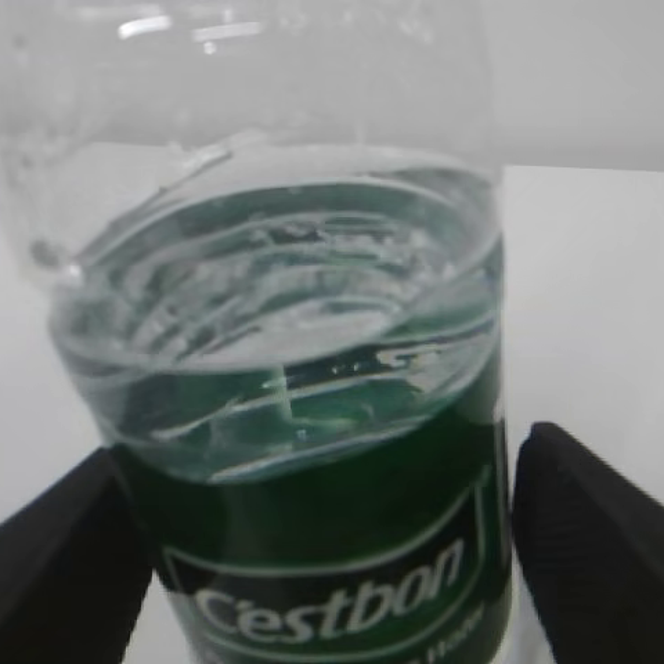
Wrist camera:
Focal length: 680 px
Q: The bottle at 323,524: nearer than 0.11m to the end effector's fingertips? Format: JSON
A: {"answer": true}
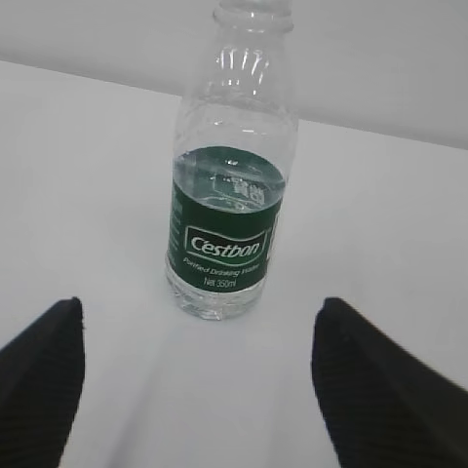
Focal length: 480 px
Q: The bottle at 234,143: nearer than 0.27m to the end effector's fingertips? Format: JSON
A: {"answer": true}
